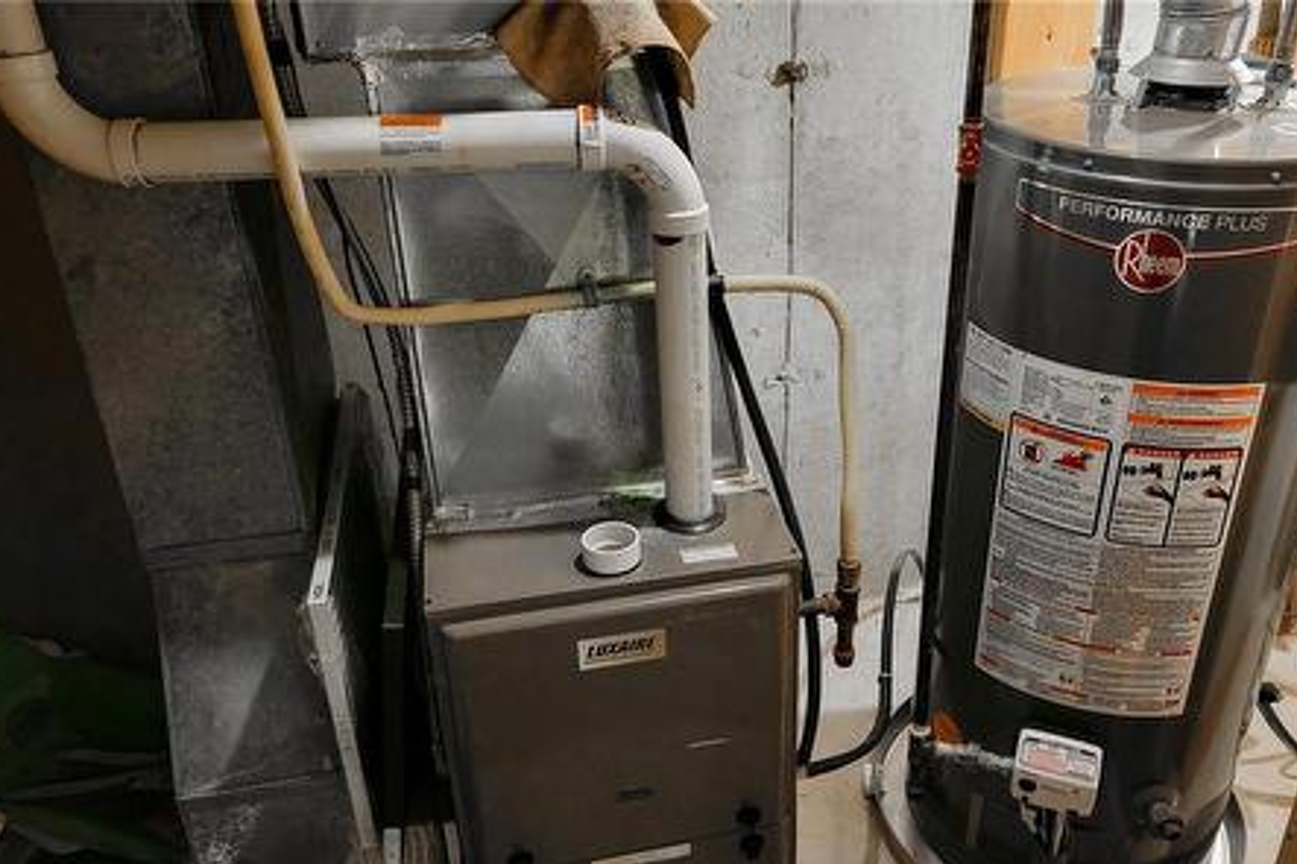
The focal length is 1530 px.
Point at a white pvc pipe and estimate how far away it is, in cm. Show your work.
Pixel: (683, 376)
Endpoints: (677, 238), (692, 522)
Size in pixels = sqrt((692 - 677)^2 + (522 - 238)^2) = 284 px
Physical size: about 34.8 cm
Distance = focal length * physical size / size in pixels = 1530 * 34.8 / 284 = 187.5 cm
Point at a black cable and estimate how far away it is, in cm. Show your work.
Pixel: (759, 429)
Endpoints: (660, 54), (806, 762)
Size in pixels = sqrt((806 - 660)^2 + (762 - 54)^2) = 723 px
Physical size: about 94.0 cm
Distance = focal length * physical size / size in pixels = 1530 * 94.0 / 723 = 198.9 cm
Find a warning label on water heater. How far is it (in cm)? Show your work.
Pixel: (1102, 525)
Endpoints: (1102, 373), (1105, 713)
Size in pixels = sqrt((1105 - 1102)^2 + (713 - 373)^2) = 340 px
Physical size: about 45.3 cm
Distance = focal length * physical size / size in pixels = 1530 * 45.3 / 340 = 203.8 cm
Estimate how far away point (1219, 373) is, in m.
1.910
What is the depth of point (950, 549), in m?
2.288
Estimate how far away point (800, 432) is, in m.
2.882
